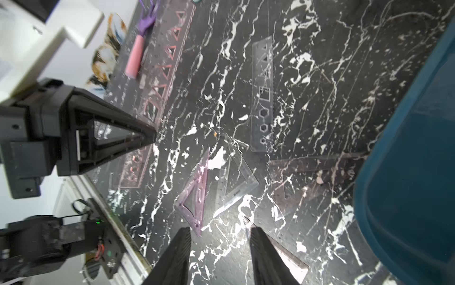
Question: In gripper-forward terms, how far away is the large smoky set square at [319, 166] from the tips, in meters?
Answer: Approx. 0.092 meters.

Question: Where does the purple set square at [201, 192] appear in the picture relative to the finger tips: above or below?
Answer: The purple set square at [201, 192] appears above the finger tips in the picture.

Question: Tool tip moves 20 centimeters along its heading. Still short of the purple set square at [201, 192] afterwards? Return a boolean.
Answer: false

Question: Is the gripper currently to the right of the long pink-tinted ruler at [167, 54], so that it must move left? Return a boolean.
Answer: true

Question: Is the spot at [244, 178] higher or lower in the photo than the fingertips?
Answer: The spot at [244, 178] is higher in the photo.

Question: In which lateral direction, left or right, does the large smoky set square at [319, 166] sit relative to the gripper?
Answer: right

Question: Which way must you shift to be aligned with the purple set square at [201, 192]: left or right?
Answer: Left, that's it.

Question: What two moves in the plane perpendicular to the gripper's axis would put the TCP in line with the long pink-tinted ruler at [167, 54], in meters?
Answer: You'd move 0.129 meters to the left and 0.098 meters up.

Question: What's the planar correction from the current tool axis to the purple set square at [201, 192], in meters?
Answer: To line the gripper up with the purple set square at [201, 192] in its own frame, it should move 0.034 meters to the left and 0.095 meters down.

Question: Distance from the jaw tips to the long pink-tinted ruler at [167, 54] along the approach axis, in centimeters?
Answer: Estimated 35.5 centimeters.

